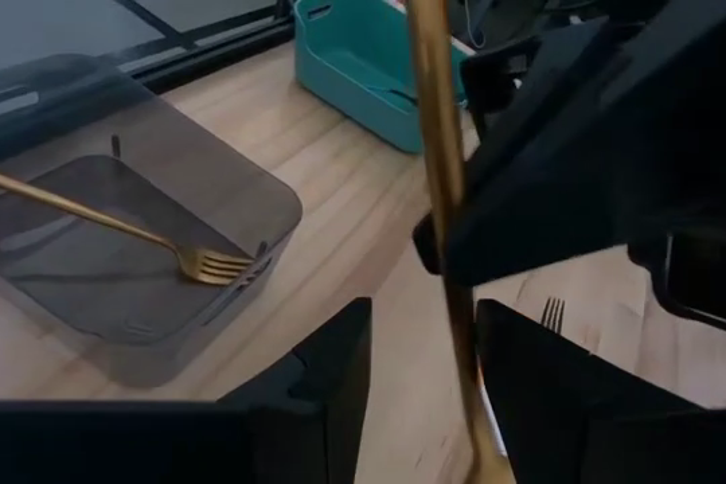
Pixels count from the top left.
- Q: how far are the fingertips from the gold utensil seen at (x=213, y=268)?
- 248 millimetres
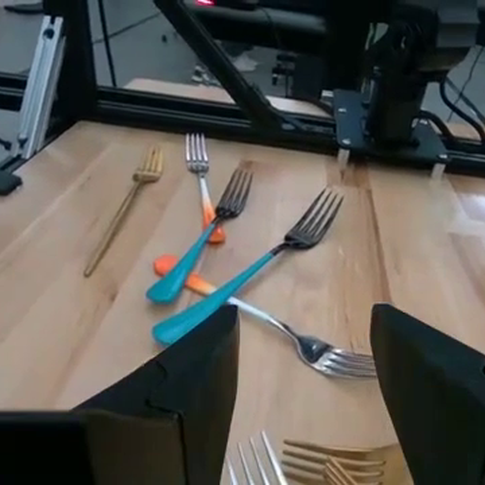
- Q: how far are the fingertips from the slim gold utensil handle seen at (x=119, y=217)?
- 274 millimetres
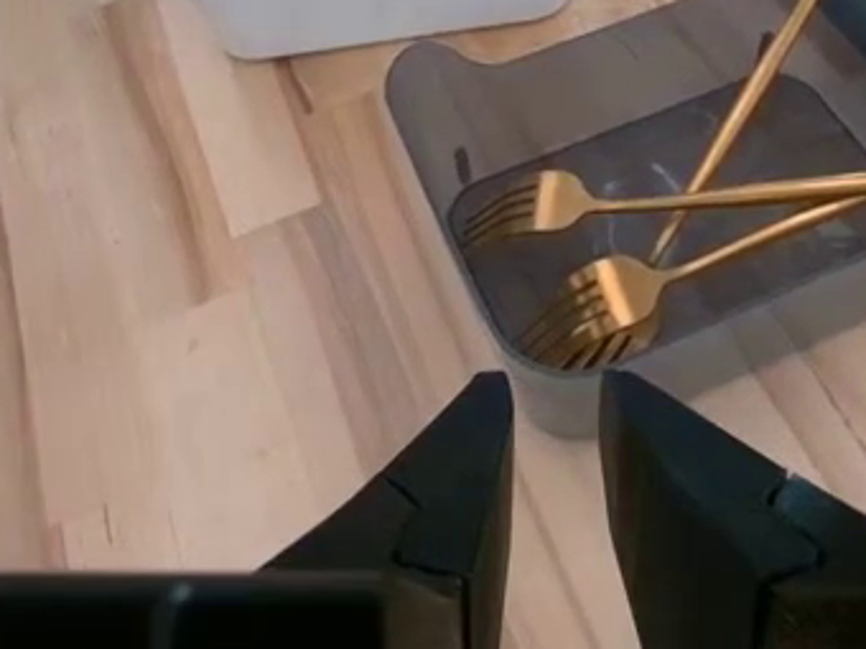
- Q: how far are the fingertips from the gold fork seen at (x=592, y=327)?
- 179 millimetres
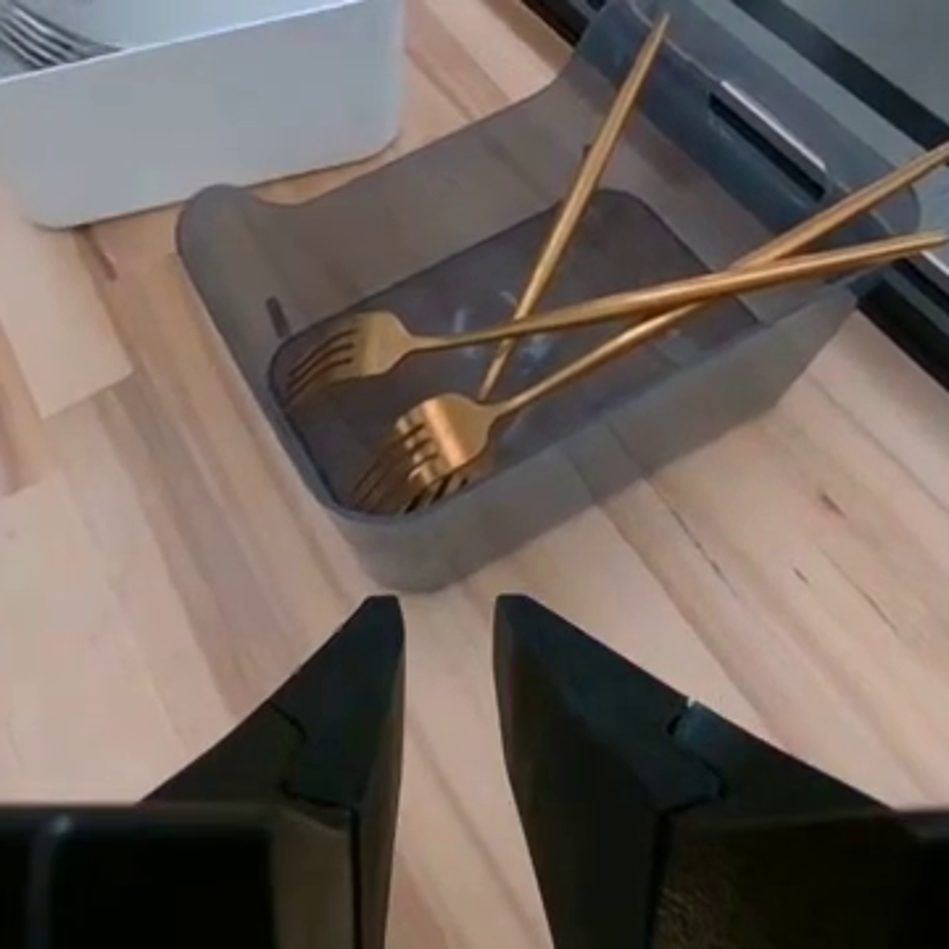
- Q: how far are the fingertips from the white bin seen at (x=246, y=90)?
- 290 millimetres
